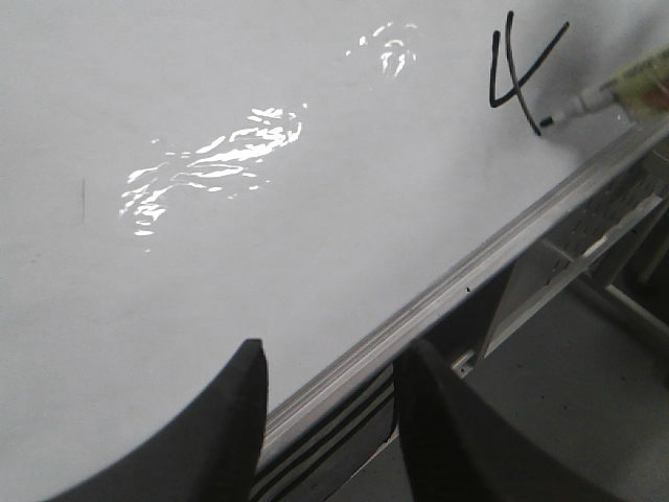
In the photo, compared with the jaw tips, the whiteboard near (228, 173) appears higher.
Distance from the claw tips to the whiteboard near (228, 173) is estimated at 0.129 meters.
